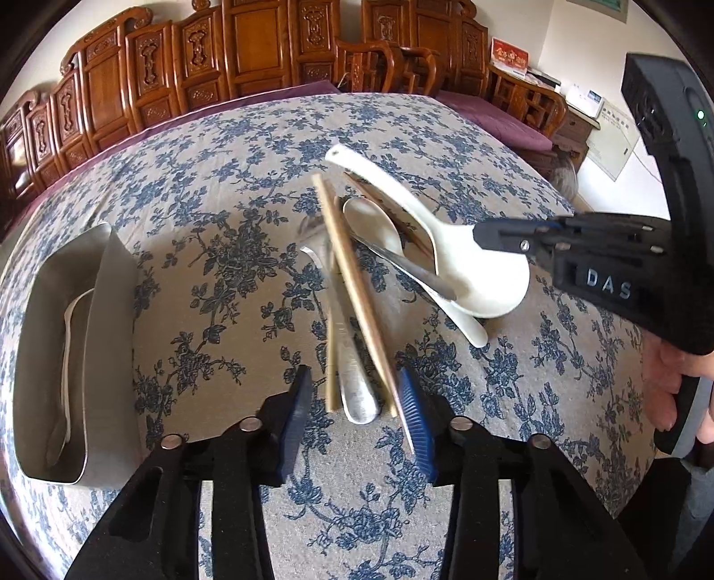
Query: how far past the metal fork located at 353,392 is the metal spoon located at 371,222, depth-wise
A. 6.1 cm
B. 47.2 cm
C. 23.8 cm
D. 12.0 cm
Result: A.
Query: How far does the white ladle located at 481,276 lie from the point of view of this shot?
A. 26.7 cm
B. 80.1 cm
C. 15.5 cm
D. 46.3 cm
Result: C.
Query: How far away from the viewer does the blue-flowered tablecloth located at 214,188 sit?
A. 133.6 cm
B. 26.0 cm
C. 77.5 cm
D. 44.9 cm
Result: B.
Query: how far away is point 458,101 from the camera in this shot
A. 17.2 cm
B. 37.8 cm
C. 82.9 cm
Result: C.
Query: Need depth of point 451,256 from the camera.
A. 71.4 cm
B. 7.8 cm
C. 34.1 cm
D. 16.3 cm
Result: D.
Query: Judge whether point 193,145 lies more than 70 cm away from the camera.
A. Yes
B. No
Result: B.
